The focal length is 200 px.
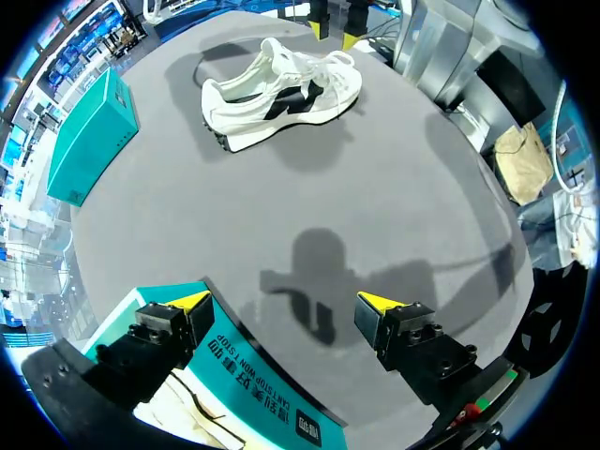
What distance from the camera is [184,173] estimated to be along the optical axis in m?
0.306

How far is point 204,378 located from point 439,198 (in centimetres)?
41.4

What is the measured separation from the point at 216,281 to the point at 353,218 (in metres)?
0.223

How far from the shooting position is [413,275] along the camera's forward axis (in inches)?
10.24

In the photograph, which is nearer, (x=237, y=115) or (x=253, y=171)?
(x=237, y=115)

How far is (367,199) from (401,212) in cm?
6.1

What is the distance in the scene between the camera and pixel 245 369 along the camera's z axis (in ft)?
0.602

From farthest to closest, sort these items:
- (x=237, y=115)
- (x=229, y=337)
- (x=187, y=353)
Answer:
(x=237, y=115), (x=229, y=337), (x=187, y=353)

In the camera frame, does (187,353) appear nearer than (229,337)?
Yes

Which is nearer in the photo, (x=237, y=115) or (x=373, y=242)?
(x=237, y=115)

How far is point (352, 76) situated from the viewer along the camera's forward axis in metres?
0.286

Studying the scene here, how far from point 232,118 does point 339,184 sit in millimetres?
186

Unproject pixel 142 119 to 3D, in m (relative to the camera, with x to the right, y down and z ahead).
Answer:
(-0.396, -0.274, 0.348)

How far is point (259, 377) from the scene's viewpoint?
0.191 m

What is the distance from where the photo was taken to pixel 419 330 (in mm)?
60

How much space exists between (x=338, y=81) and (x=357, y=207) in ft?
0.752

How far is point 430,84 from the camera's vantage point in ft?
1.587

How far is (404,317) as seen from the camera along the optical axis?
6.3 centimetres

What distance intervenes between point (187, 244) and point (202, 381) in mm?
214

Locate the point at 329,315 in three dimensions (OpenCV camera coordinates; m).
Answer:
(0.050, 0.128, 0.255)

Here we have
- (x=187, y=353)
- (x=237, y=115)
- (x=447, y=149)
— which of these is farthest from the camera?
(x=447, y=149)

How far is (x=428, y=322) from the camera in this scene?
61 millimetres

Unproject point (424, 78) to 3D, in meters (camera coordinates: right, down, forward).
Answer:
(0.496, -0.557, 0.473)
